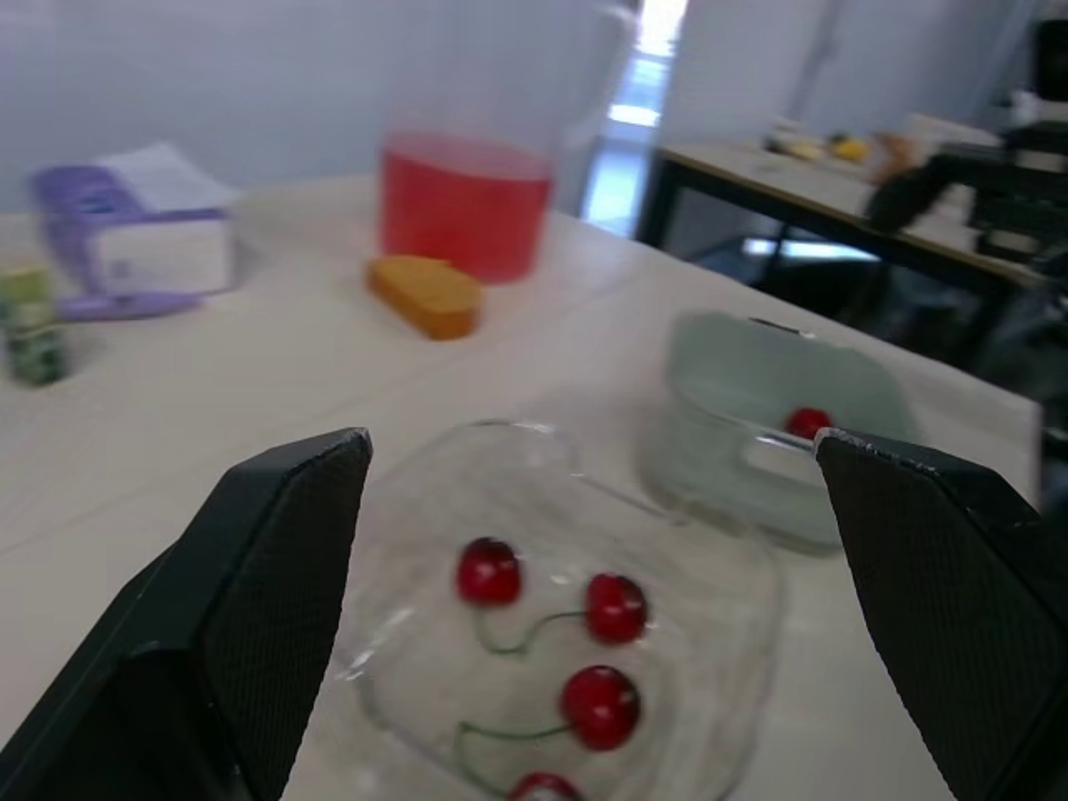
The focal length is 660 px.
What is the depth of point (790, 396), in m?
0.472
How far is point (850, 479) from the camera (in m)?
0.092
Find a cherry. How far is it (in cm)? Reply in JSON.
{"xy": [598, 700], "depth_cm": 25.1}
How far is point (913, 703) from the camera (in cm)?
7.6
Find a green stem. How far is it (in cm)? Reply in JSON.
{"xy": [488, 643], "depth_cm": 28.7}
